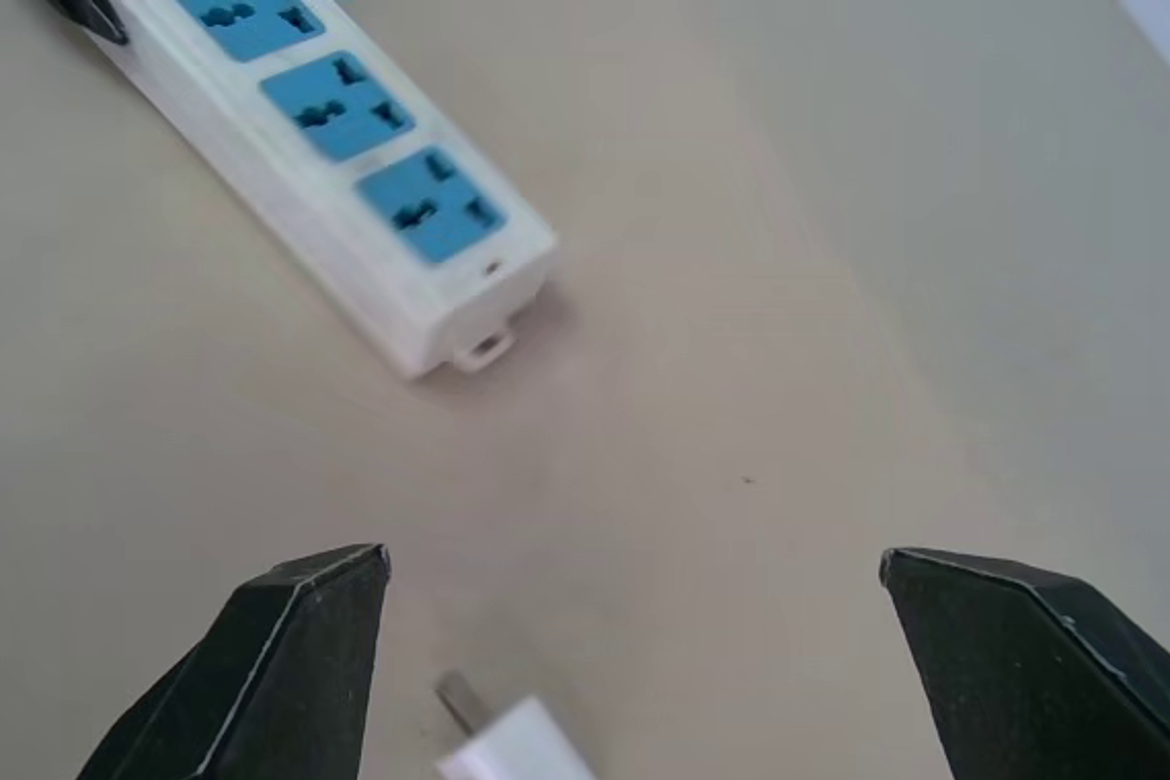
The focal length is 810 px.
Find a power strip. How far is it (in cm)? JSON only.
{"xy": [423, 241], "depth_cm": 21.5}
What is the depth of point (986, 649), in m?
0.081
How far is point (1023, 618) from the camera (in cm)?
7.5
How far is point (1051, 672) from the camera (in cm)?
7.1
